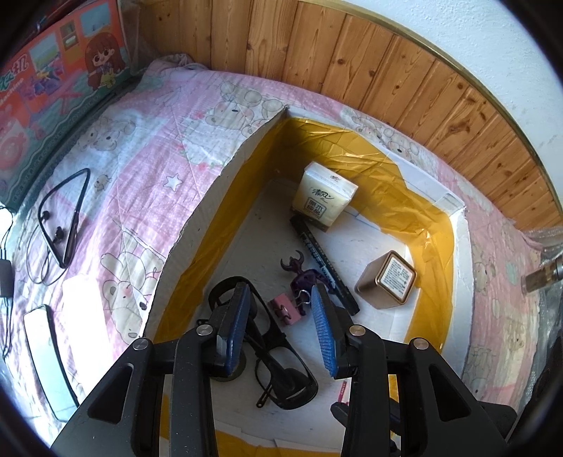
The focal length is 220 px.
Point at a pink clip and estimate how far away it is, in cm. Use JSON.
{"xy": [284, 308], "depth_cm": 20.4}
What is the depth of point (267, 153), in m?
0.205
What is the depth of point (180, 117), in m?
0.313
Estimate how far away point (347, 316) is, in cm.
8.8
